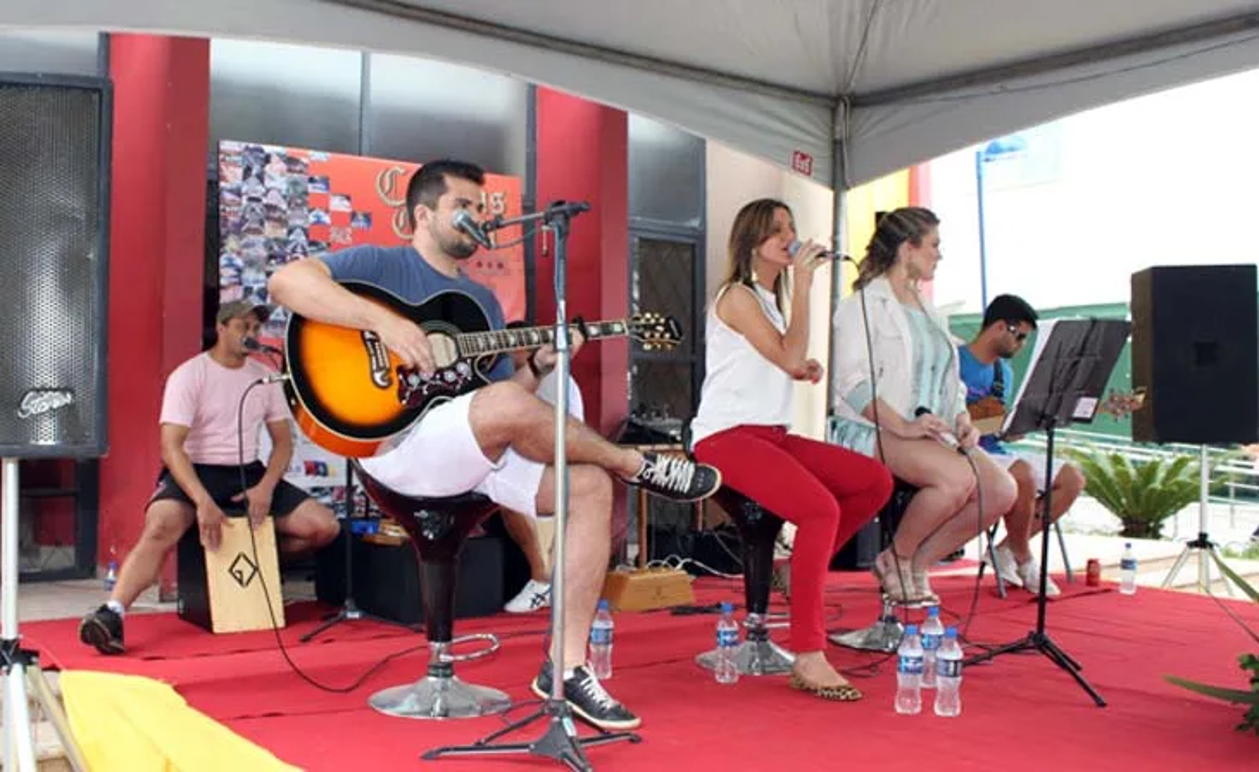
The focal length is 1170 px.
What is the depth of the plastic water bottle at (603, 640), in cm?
357.2
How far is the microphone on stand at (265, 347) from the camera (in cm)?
485.2
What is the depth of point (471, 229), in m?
2.805
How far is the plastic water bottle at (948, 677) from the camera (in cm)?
315.4
